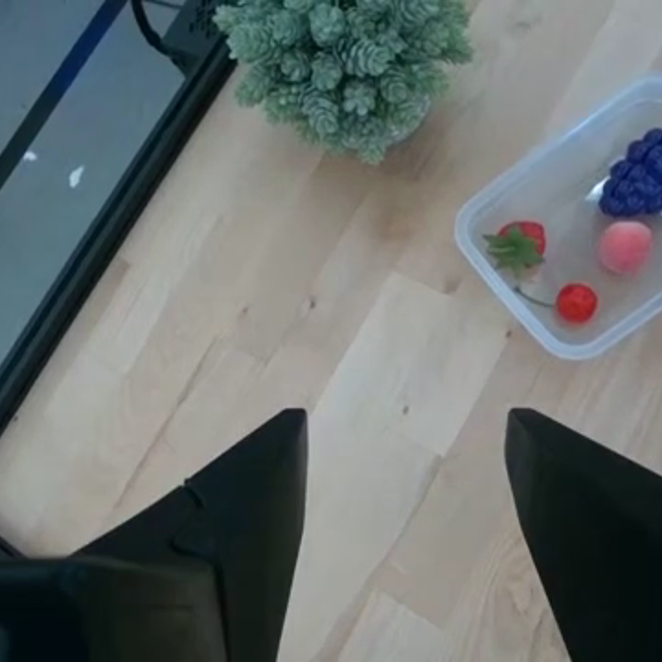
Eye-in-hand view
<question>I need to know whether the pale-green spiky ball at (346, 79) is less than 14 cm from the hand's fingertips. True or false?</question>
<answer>False.</answer>
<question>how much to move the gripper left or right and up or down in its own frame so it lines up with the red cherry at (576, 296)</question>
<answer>Right by 12.6 cm; down by 4.8 cm.</answer>
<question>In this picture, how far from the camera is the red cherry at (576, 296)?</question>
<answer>About 37.2 cm.</answer>
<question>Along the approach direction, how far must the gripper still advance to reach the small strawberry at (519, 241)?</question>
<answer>About 28.2 cm.</answer>
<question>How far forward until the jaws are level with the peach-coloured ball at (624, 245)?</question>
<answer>About 26.9 cm.</answer>
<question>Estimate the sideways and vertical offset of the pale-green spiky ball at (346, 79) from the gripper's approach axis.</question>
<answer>Left by 1.8 cm; up by 7.8 cm.</answer>
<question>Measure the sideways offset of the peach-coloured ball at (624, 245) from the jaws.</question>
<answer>Right by 15.4 cm.</answer>
